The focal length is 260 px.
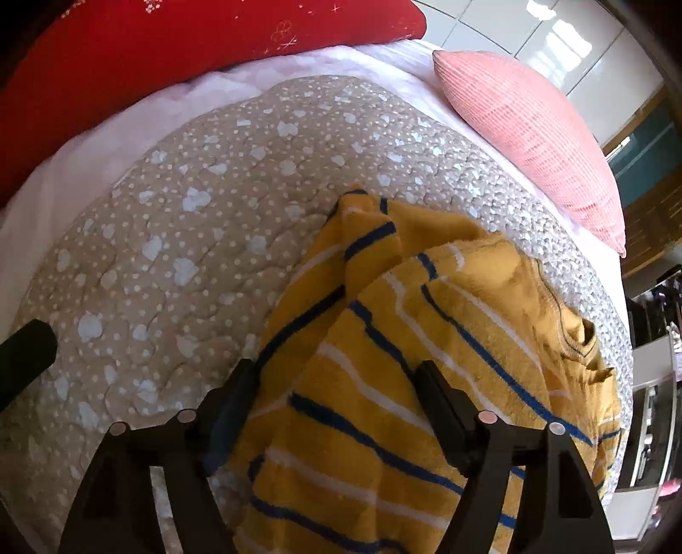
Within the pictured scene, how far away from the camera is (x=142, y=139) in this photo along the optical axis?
141 millimetres

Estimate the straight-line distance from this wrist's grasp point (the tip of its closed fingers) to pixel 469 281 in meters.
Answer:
0.08

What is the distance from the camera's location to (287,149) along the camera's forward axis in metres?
0.17

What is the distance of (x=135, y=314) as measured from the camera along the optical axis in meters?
0.10

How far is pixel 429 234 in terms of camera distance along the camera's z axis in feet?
0.52

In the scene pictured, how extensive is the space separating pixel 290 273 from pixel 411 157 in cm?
16.5

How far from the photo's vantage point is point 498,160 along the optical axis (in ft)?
0.93

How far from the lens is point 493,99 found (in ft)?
0.69

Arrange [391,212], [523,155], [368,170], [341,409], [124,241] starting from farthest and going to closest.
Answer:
[523,155], [368,170], [391,212], [124,241], [341,409]

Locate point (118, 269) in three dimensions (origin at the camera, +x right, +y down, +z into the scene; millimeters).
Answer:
(-119, -13, 106)

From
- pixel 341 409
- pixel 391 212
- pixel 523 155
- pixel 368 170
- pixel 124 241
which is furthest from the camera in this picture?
pixel 523 155

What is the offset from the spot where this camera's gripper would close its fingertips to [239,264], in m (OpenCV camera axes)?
(-0.052, -0.052, 0.001)

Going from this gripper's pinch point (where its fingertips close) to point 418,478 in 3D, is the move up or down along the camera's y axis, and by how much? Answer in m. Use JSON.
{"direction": "down", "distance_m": 0.034}

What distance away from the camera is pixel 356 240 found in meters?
0.12

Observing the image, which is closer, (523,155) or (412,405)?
(412,405)

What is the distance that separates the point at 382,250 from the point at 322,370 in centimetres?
6.2

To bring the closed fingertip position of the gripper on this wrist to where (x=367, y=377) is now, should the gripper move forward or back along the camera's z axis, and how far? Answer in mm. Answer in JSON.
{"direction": "back", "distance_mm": 37}

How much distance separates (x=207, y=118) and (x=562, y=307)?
343 millimetres

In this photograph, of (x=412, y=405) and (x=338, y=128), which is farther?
(x=338, y=128)

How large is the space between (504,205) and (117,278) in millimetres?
346

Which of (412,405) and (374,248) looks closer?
(412,405)

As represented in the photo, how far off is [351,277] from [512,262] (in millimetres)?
120

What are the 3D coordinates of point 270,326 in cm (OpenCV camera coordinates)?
(-3.1, 1.5, 12.0)

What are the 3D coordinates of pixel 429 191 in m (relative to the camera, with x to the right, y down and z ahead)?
(0.079, -0.087, 0.200)

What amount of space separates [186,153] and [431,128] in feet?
0.85

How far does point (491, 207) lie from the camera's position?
0.23 metres

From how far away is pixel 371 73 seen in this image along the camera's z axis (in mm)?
275
